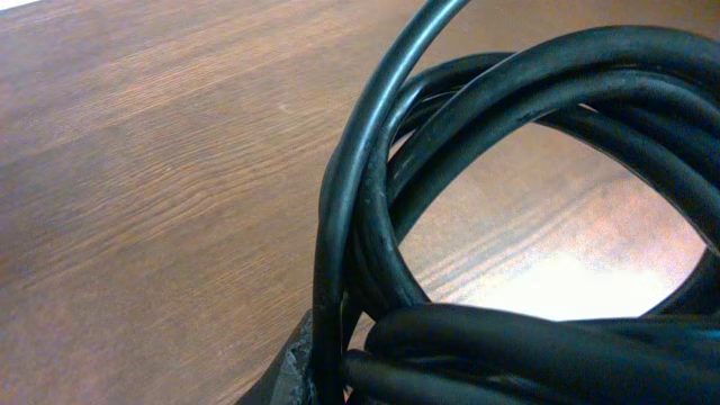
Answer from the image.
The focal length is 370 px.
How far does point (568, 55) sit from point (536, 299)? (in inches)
11.8
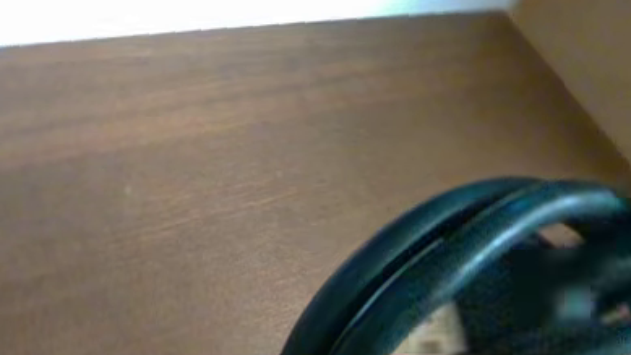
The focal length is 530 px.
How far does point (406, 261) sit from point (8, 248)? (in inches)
16.7
